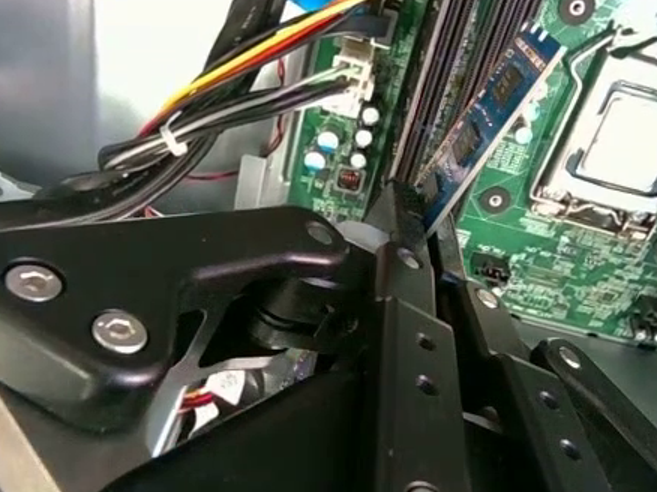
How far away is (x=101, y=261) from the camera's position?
8.4cm

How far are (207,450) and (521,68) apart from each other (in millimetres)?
105

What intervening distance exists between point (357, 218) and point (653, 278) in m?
0.128

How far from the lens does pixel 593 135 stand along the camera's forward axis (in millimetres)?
209

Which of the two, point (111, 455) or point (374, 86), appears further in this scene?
point (374, 86)

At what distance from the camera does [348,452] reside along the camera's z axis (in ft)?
0.249

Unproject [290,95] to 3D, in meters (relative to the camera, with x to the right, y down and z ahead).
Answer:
(-0.011, -0.044, 0.176)

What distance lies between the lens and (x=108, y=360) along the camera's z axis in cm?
7.0

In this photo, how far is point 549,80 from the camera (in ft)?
0.676

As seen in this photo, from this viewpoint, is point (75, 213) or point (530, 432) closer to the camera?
point (530, 432)

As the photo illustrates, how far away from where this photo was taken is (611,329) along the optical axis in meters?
0.260

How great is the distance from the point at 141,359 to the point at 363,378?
3.3 centimetres

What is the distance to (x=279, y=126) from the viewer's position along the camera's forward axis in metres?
0.234

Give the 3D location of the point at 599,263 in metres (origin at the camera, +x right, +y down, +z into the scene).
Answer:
(0.114, 0.007, 0.242)

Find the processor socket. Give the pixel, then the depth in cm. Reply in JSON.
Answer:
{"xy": [635, 140], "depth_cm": 20.8}

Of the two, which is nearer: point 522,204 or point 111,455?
point 111,455

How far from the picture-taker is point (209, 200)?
0.861 ft

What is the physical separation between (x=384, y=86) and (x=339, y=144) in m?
0.027
